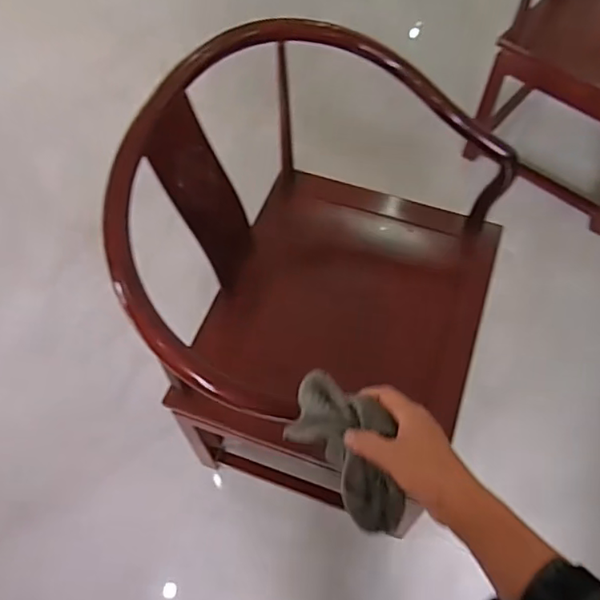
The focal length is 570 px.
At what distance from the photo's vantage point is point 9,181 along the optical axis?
1763 millimetres

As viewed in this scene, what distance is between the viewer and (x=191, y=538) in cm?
132.9

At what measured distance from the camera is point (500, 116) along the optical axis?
1.925 meters

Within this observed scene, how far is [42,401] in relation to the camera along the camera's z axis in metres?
1.451

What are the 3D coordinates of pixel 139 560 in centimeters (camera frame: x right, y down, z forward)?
(-37.0, 60.2, 133.7)

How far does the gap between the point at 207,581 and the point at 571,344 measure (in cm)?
119.4

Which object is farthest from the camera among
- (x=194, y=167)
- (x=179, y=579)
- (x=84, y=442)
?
(x=84, y=442)

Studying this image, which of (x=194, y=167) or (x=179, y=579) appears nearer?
(x=194, y=167)

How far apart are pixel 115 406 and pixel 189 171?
30.37 inches

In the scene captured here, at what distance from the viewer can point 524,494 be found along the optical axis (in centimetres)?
148.4

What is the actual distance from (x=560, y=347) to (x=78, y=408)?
134.5 centimetres

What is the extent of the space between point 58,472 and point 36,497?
2.94 inches

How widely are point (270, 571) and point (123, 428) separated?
1.597 ft

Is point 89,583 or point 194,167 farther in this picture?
point 89,583

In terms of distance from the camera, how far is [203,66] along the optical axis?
84.8 cm

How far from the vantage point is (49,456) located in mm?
1426

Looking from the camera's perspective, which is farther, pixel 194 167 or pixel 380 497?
pixel 194 167

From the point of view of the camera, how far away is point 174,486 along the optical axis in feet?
4.473

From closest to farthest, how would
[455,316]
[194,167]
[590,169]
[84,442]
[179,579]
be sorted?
[194,167], [455,316], [179,579], [84,442], [590,169]

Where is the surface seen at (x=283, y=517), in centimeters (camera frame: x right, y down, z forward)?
(-3.7, 50.5, 134.1)

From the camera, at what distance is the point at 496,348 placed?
1.576 meters

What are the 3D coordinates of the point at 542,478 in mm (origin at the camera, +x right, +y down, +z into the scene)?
(618, 455, 1460)

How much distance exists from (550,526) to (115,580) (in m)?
1.054
